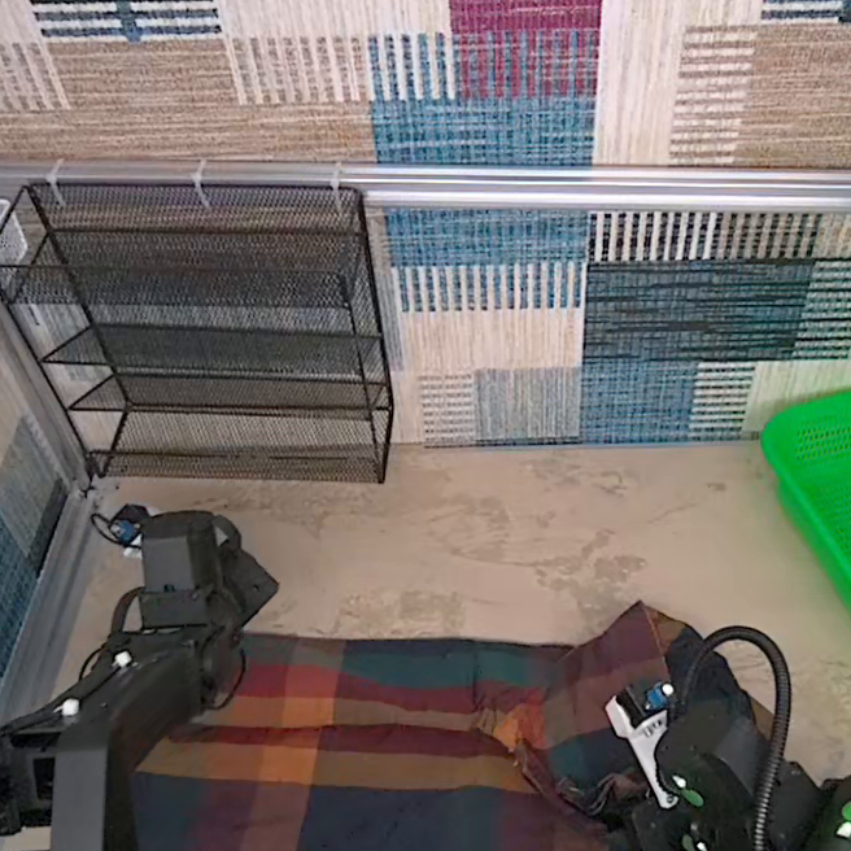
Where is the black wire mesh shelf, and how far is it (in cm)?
(263, 354), 116.1 cm
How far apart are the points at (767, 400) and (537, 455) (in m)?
0.296
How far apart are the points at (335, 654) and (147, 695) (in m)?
0.402
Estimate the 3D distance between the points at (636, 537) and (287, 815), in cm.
49.9
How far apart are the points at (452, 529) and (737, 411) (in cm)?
39.8
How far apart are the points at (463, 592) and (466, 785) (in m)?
0.245
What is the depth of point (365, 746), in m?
0.966
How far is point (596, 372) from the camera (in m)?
1.196
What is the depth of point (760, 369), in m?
1.197
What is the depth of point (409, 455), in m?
1.242
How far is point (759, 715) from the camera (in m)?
0.964
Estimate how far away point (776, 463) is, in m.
1.097
